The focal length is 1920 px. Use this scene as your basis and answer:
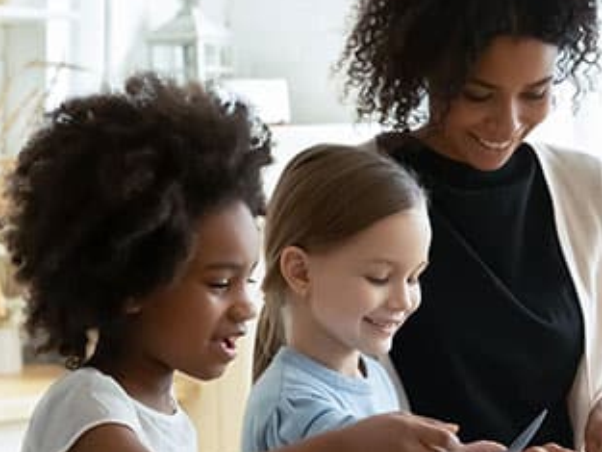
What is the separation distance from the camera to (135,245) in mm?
2203

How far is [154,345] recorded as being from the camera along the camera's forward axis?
2.24 metres

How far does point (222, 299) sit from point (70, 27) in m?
2.80

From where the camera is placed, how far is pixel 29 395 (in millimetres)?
4260

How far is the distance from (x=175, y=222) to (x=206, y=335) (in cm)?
14

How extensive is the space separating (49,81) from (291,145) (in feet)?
2.11

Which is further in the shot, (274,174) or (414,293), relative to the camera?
(274,174)

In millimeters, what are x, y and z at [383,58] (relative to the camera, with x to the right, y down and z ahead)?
(125, -254, 2948)

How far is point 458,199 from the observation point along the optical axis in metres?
2.86

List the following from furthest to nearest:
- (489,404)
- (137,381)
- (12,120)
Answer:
(12,120) → (489,404) → (137,381)

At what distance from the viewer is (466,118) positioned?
9.21 feet

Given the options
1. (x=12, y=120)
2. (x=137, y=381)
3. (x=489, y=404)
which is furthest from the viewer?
(x=12, y=120)

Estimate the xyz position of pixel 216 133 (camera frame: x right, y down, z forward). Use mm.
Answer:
(-103, -113, 2343)

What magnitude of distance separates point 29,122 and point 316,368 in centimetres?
256

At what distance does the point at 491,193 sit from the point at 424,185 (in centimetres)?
10

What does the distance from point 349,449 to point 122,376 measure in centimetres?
45

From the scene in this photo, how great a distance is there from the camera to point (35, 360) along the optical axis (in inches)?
191

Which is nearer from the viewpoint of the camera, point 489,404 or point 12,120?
point 489,404

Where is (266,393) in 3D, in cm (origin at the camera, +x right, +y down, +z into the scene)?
(-4, 21, 242)

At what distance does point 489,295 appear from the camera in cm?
285

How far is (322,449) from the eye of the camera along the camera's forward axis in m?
1.94

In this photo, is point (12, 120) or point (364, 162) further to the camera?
point (12, 120)

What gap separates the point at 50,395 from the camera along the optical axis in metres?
2.21
